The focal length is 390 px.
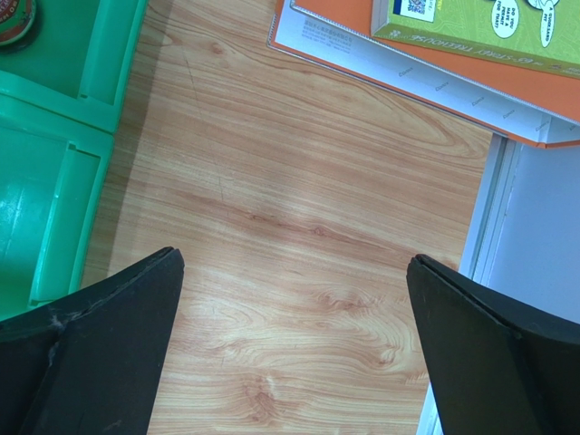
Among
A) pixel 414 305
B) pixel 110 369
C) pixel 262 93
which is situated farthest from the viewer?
pixel 262 93

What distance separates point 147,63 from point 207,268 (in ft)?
0.505

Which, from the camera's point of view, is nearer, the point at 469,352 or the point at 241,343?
the point at 469,352

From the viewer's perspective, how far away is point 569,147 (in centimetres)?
36.2

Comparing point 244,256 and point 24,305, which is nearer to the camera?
point 24,305

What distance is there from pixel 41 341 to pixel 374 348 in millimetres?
313

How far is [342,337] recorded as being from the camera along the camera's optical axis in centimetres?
33.3

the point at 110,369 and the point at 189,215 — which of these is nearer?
the point at 110,369

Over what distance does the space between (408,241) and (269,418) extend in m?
0.190

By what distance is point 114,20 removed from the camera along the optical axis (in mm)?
231

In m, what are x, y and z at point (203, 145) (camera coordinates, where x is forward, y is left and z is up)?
(0.291, 0.064, 0.054)

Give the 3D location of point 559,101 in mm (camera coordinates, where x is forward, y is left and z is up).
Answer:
(295, -209, 90)

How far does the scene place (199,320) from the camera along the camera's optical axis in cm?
29.9

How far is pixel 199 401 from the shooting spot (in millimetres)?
303

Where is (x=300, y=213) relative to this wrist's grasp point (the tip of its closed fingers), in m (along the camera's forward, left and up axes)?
(0.166, -0.006, 0.020)

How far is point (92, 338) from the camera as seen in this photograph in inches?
3.40

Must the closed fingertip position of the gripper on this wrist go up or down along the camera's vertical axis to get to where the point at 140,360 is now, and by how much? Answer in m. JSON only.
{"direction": "down", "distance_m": 0.024}

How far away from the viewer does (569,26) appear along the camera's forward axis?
265 millimetres

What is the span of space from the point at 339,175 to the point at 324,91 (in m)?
0.069

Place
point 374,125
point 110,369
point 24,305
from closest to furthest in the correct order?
point 110,369 < point 24,305 < point 374,125

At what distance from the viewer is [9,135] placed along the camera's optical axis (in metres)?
0.254

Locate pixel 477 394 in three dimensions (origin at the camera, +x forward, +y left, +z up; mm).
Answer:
(91, -44, -42)

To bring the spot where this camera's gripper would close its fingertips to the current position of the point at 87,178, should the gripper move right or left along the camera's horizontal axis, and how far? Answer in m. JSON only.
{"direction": "left", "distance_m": 0.125}

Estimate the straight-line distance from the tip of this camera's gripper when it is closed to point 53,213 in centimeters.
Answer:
16.1

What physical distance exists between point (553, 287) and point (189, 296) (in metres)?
0.322

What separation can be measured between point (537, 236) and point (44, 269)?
16.41 inches

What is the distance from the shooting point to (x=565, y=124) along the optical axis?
35.3 cm
